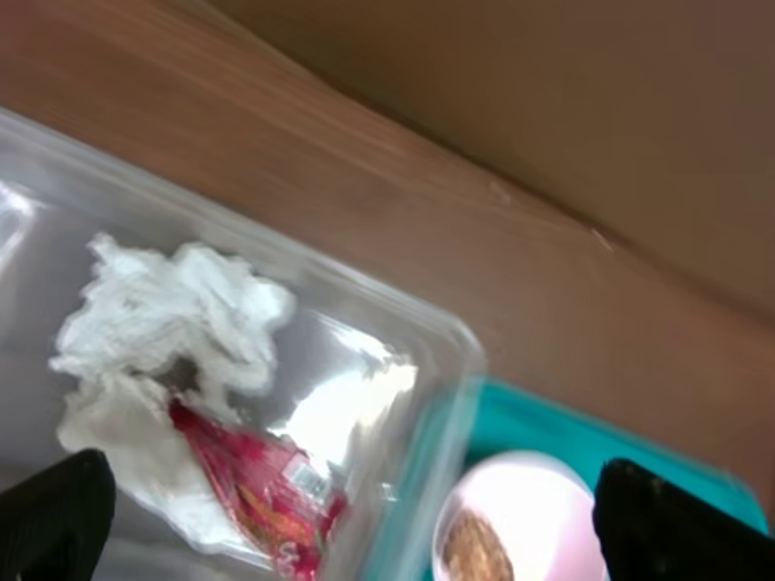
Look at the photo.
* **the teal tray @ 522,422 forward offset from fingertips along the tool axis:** 9.4 inches
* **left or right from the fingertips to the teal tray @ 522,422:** right
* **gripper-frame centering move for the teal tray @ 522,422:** right by 4.9 inches, down by 7.3 inches
